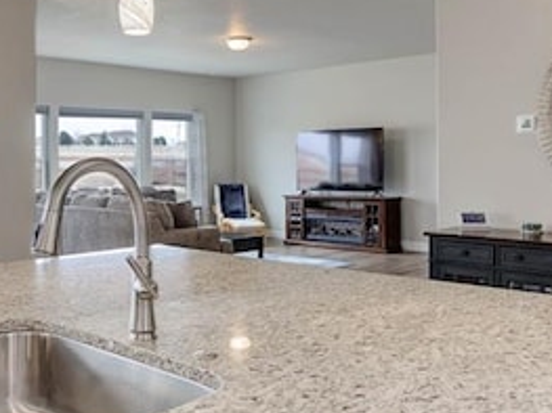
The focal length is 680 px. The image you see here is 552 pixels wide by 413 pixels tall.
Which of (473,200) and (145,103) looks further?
(145,103)

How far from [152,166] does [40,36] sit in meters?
3.22

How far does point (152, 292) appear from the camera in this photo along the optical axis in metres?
1.38

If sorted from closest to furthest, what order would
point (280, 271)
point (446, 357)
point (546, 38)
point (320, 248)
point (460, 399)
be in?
1. point (460, 399)
2. point (446, 357)
3. point (280, 271)
4. point (546, 38)
5. point (320, 248)

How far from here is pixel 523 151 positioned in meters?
4.17

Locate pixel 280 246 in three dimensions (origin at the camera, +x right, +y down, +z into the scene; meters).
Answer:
(0.05, 0.53, 9.51)

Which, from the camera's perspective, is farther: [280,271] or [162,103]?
[162,103]

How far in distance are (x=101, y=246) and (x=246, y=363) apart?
5.93 m

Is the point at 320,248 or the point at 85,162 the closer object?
the point at 85,162

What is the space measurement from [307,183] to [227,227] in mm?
1608

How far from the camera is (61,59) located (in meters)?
8.59

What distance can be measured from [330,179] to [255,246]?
7.73 feet

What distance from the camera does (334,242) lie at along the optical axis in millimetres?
9236

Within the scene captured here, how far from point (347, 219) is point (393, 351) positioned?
7864 millimetres

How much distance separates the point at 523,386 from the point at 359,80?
8.47m

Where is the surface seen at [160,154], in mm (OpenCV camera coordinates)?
(-1713, -790, 9984)

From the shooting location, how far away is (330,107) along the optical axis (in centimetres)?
968

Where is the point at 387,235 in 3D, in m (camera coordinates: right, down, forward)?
(1.39, 0.35, 8.77)

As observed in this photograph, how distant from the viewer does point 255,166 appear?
10.7m

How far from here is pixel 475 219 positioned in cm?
424

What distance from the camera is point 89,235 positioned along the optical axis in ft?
22.8

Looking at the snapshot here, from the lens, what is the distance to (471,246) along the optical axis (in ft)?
12.8

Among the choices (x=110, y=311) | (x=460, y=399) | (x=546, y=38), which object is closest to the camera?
(x=460, y=399)
